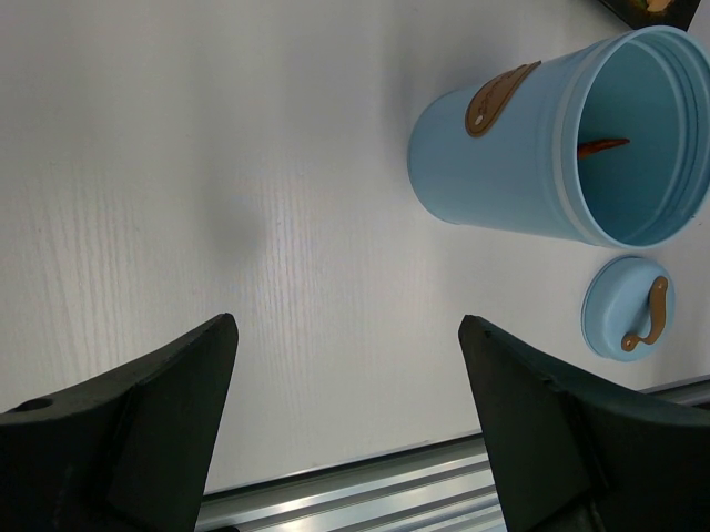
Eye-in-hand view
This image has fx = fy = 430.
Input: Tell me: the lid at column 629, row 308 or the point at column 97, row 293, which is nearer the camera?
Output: point at column 97, row 293
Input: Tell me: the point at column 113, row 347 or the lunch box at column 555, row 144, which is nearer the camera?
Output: lunch box at column 555, row 144
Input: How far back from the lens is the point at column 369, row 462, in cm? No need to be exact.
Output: 37
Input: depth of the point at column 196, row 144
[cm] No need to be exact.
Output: 27
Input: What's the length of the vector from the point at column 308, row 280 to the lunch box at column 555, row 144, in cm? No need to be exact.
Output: 18
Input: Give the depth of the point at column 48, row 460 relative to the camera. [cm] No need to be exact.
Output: 6
